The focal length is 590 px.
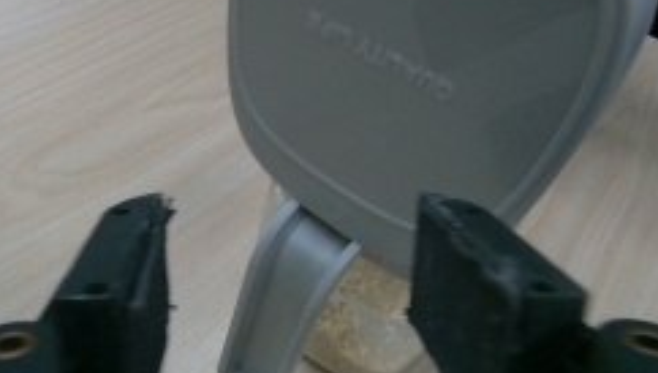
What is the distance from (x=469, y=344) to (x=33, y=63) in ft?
0.988

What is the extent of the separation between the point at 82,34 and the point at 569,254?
11.45 inches

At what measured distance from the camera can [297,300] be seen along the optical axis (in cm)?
15.5

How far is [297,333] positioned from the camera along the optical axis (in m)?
0.156

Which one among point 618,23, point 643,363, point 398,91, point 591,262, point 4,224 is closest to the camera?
point 643,363

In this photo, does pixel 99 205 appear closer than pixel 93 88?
Yes

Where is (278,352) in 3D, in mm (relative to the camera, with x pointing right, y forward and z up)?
(-15, 169, -48)

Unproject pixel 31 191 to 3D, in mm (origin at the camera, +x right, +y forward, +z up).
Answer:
(-133, 247, -2)

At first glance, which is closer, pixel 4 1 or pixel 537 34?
pixel 537 34

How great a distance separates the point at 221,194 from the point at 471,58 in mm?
174

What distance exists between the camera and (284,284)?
0.157 metres

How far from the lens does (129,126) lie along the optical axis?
291mm

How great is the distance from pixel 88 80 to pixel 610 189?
290mm

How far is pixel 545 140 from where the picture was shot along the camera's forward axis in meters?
0.123

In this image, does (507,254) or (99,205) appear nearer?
(507,254)

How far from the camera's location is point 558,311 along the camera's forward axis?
0.076 metres

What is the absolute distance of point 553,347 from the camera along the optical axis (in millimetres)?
77

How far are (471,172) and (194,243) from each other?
156mm

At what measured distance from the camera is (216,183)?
278 mm

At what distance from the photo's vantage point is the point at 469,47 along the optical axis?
0.120 metres

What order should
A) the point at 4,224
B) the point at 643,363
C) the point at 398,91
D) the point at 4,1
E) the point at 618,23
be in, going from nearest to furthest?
the point at 643,363, the point at 618,23, the point at 398,91, the point at 4,224, the point at 4,1

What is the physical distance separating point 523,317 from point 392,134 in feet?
0.217

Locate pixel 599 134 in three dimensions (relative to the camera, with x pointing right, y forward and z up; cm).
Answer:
(15.9, 37.8, 3.1)
